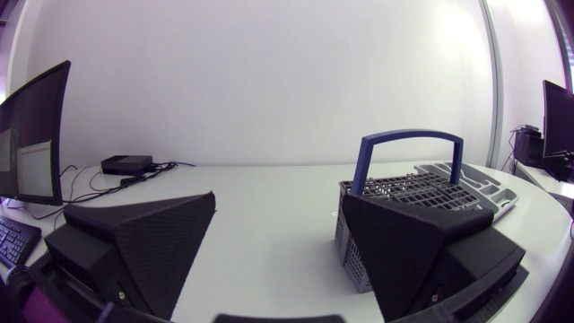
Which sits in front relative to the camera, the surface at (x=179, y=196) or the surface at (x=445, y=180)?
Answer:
the surface at (x=445, y=180)
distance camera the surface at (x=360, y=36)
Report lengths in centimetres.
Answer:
70.0 centimeters
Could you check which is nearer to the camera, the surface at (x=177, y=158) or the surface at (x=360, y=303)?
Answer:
the surface at (x=360, y=303)
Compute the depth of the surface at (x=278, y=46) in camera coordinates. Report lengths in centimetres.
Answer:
70.7 centimeters
